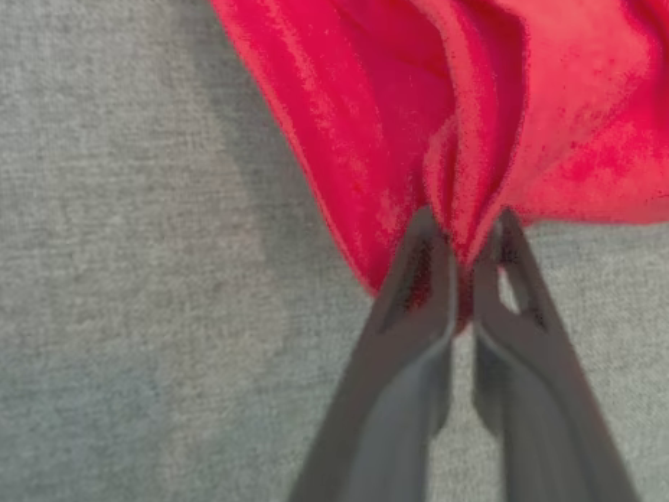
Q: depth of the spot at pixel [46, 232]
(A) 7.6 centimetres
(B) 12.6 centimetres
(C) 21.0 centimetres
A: (B) 12.6 centimetres
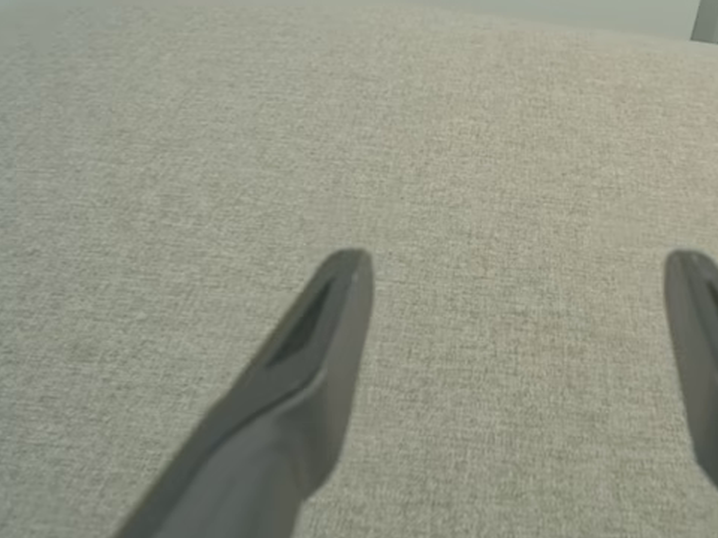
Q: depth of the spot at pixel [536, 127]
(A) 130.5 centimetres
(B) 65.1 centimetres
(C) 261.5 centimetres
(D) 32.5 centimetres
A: (D) 32.5 centimetres
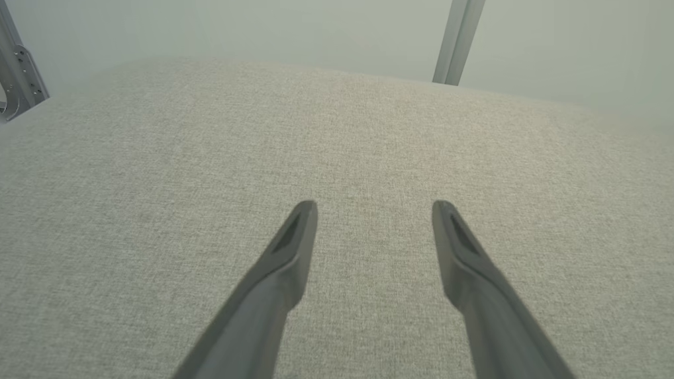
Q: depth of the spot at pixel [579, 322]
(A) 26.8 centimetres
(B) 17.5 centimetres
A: (B) 17.5 centimetres
